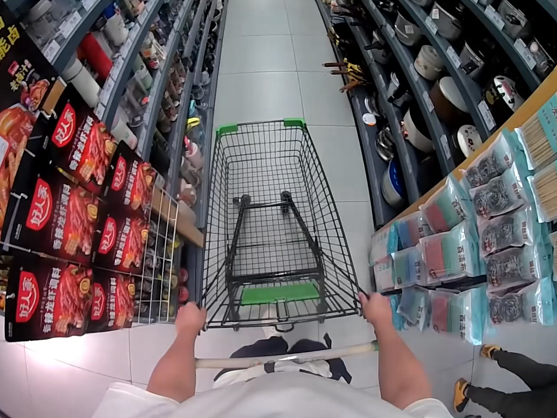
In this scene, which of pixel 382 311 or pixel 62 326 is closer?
pixel 62 326

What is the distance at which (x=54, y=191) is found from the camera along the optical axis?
0.37m

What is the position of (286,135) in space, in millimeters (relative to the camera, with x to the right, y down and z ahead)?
(36, -310, 1108)

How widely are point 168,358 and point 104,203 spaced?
0.39 meters

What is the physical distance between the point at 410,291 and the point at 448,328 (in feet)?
1.04

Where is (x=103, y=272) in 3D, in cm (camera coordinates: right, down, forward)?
(-43.6, 15.8, 55.9)

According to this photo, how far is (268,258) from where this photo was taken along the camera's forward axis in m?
1.20

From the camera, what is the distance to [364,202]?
1.79m

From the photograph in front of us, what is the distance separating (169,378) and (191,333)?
20.4cm

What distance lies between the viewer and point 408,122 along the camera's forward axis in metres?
1.25

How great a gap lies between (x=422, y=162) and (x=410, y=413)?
125.9 centimetres

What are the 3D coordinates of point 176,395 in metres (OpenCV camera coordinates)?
(-0.145, 0.274, 0.306)

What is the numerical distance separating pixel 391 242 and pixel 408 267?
0.811 ft

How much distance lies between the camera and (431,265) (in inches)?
30.33

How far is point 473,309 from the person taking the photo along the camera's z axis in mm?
562

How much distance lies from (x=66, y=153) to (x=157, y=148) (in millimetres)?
719

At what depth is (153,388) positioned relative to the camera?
31.6cm

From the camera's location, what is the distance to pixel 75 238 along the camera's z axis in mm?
423

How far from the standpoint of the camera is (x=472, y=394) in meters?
1.16
